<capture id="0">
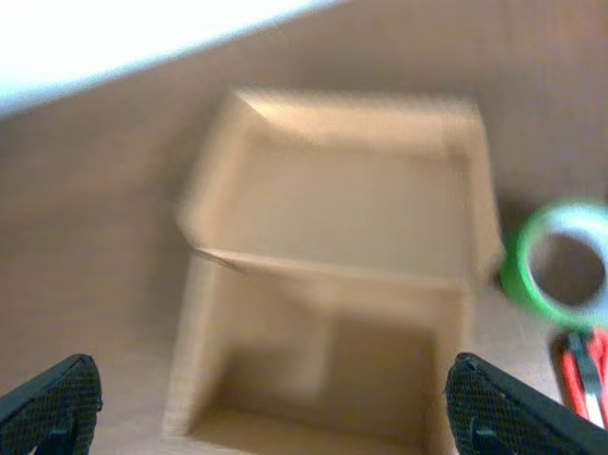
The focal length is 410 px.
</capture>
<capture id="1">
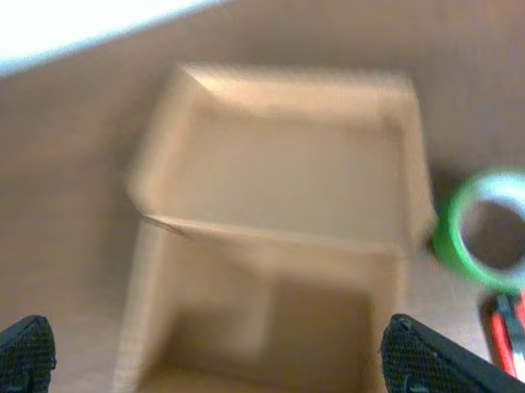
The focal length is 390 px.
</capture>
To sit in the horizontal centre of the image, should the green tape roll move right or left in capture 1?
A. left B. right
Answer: A. left
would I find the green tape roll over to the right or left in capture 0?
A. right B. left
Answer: A. right
